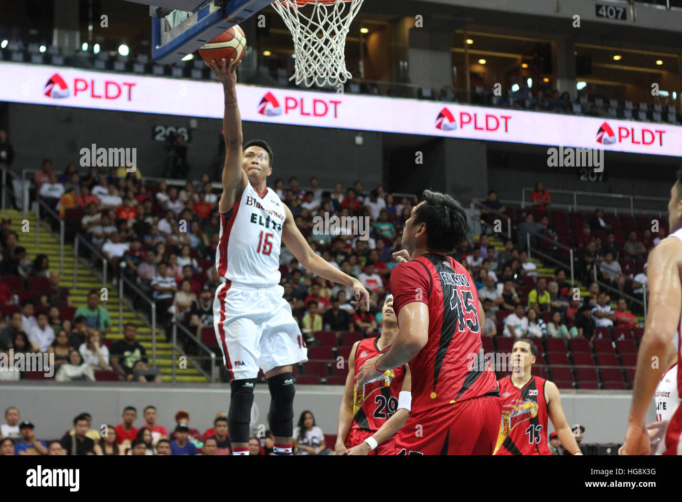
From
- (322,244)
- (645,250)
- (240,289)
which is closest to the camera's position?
(240,289)

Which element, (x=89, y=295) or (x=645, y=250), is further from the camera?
(x=645, y=250)

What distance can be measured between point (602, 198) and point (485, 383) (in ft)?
70.7

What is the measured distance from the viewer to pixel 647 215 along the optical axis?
914 inches

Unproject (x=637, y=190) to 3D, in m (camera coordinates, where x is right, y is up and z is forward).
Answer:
(8.88, 1.81, 25.14)

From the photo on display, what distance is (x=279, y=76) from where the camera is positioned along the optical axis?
1759 cm

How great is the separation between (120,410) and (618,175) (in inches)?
727

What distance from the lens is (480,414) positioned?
3.92 m

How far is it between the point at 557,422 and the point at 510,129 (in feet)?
43.4

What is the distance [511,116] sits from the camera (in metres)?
19.2

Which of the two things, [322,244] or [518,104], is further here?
[518,104]

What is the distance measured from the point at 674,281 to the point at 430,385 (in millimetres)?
1293

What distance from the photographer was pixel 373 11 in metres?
21.4

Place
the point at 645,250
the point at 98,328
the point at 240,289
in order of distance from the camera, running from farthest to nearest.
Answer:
the point at 645,250 > the point at 98,328 > the point at 240,289

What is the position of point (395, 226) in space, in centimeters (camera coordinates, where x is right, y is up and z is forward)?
(111, 50, 1711)

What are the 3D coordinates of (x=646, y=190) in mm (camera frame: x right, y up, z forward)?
(9169, 1806, 25250)

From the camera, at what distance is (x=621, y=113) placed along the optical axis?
20.5 meters

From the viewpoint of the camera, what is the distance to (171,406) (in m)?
11.2

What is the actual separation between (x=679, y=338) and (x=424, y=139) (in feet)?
63.0

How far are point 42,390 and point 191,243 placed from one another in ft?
14.1

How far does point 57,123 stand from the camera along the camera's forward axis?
1914 centimetres

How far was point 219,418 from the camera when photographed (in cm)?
991
